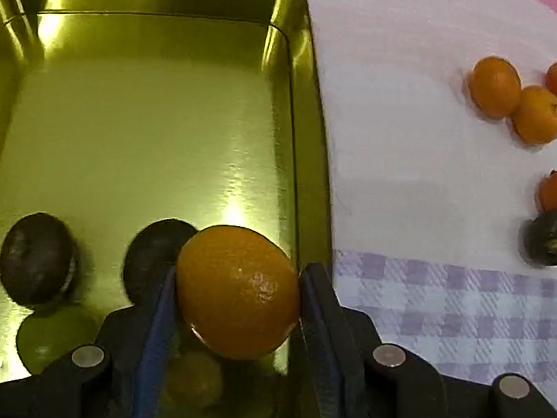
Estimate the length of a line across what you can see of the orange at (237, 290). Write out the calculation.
Physical size ≈ 3.7 cm
Edges: (236, 226), (239, 359)
Size in the image = √((239 − 236)² + (359 − 226)²) = 133 px
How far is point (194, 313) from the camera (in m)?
0.109
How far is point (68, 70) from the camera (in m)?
0.217
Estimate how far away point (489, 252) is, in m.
0.211
